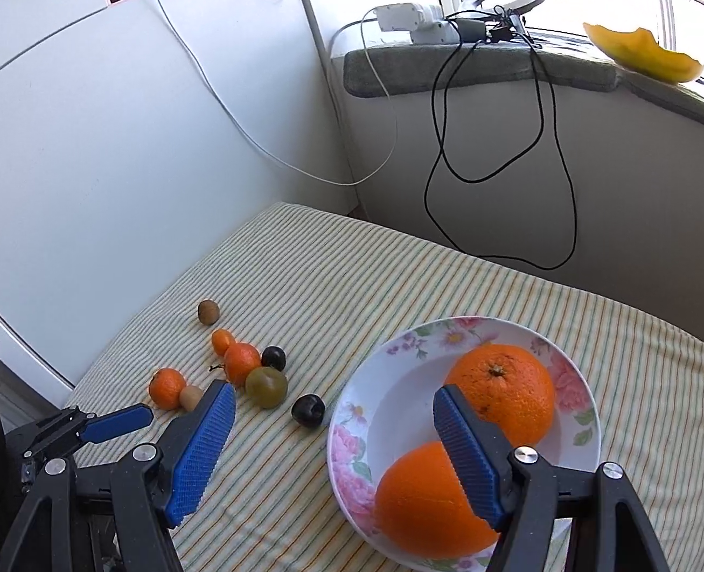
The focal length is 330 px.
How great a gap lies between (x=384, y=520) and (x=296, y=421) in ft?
0.410

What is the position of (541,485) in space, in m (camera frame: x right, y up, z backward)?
(0.045, -0.045, -0.057)

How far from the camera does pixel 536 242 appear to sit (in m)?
0.462

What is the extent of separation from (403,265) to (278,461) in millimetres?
220

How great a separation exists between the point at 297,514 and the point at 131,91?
1.539 ft

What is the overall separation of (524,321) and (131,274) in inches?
18.14

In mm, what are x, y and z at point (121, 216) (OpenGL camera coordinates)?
(-288, 91, -337)

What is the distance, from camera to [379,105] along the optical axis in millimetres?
484

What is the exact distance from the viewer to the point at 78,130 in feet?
0.823

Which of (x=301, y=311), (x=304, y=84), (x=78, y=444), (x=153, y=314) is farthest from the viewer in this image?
(x=304, y=84)

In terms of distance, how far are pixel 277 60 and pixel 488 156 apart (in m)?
0.353

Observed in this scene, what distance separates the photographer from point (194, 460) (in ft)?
0.224

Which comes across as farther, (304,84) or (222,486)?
(304,84)

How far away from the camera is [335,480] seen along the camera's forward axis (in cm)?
17.2

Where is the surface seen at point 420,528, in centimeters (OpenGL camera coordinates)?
(3.2, -10.7, -11.6)

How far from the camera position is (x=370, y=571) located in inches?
5.73

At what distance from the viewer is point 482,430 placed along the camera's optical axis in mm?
81

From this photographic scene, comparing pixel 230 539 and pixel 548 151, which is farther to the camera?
pixel 548 151

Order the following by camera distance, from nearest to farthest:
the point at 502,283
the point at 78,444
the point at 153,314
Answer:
the point at 78,444
the point at 502,283
the point at 153,314

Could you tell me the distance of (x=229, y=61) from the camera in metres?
0.369

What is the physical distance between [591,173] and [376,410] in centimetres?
39.9

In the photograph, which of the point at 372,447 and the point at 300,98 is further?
the point at 300,98

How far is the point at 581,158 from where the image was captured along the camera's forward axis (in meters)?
0.332
